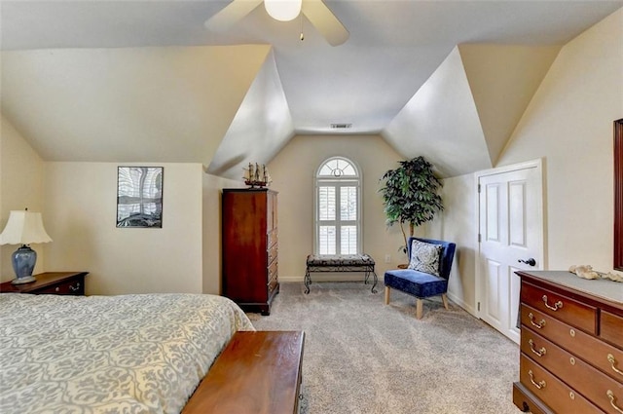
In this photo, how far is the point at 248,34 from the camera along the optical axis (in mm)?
2152

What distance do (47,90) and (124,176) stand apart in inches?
40.1

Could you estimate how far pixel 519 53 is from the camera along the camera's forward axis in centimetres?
232

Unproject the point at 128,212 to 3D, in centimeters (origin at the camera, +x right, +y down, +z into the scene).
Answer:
(-209, 7, 328)

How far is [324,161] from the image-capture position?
5266 mm

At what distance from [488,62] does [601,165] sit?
3.73ft

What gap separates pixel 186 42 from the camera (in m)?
2.26

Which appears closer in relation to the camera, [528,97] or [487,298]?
[528,97]

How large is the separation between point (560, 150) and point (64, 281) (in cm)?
464

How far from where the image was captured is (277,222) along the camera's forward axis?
5.09 metres

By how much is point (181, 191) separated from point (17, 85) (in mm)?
1623

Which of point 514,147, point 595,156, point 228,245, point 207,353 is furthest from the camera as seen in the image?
point 228,245

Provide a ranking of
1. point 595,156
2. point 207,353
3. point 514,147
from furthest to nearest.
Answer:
1. point 514,147
2. point 595,156
3. point 207,353

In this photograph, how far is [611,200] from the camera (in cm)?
185

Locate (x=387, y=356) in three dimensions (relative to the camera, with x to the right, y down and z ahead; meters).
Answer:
(0.69, 1.35, 2.60)

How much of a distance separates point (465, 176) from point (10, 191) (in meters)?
5.13

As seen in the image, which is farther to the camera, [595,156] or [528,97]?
[528,97]

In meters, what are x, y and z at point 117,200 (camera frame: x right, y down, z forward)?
(-2.22, -0.08, 3.29)

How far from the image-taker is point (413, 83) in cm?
299

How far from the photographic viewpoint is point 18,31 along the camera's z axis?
205cm

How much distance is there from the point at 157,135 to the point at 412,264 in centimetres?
362

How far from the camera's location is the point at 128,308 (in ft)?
5.80

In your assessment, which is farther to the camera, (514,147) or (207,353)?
(514,147)
